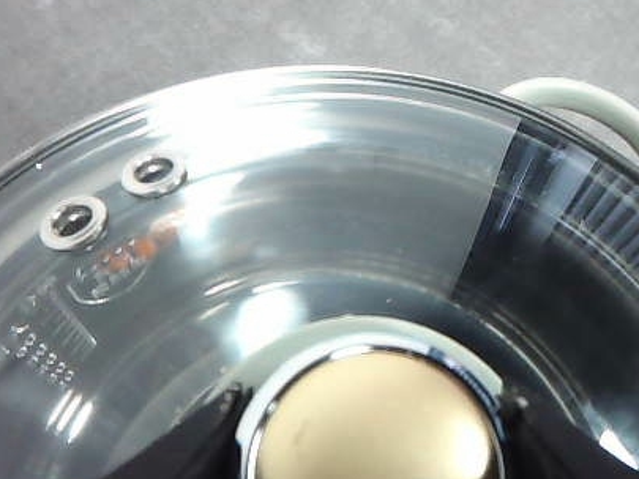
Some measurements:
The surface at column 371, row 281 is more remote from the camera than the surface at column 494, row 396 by 98mm.
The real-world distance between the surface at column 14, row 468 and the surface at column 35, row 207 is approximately 70mm.
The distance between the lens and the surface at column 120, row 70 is 381mm.
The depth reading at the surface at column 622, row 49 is 390mm.
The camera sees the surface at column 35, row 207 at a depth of 197mm.
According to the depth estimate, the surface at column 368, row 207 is 213mm from the camera.
